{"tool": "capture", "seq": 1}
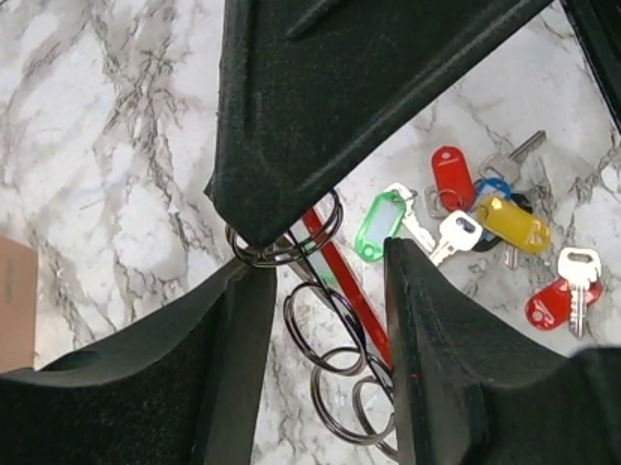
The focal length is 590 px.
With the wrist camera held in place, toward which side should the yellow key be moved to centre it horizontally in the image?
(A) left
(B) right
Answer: (A)
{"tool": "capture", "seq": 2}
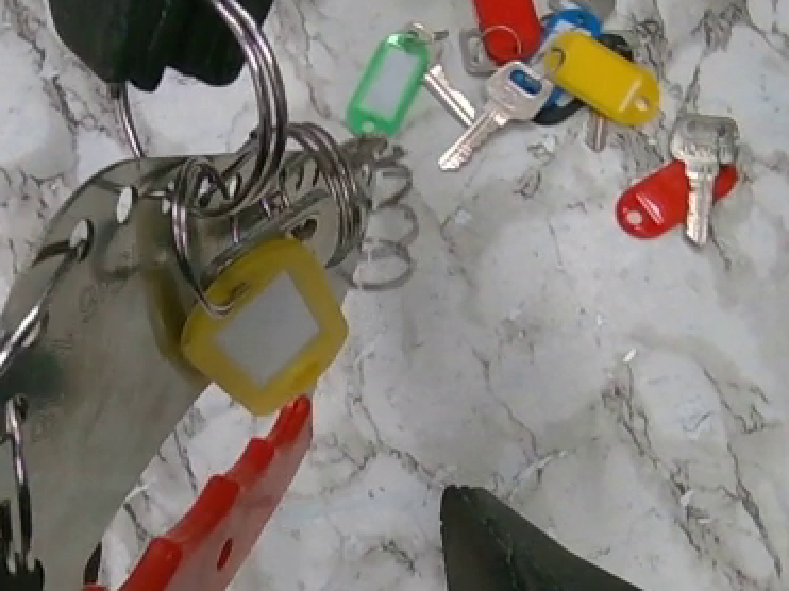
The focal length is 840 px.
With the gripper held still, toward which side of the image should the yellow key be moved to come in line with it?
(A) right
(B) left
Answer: (B)
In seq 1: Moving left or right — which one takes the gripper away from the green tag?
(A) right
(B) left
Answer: (B)
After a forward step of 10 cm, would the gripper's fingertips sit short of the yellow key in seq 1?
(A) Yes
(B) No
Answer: (A)
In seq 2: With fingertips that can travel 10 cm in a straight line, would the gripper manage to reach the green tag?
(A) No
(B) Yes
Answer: (A)
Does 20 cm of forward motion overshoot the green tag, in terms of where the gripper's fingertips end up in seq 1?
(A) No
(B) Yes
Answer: (B)
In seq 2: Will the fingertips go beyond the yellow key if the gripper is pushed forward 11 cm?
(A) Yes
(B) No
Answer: (B)
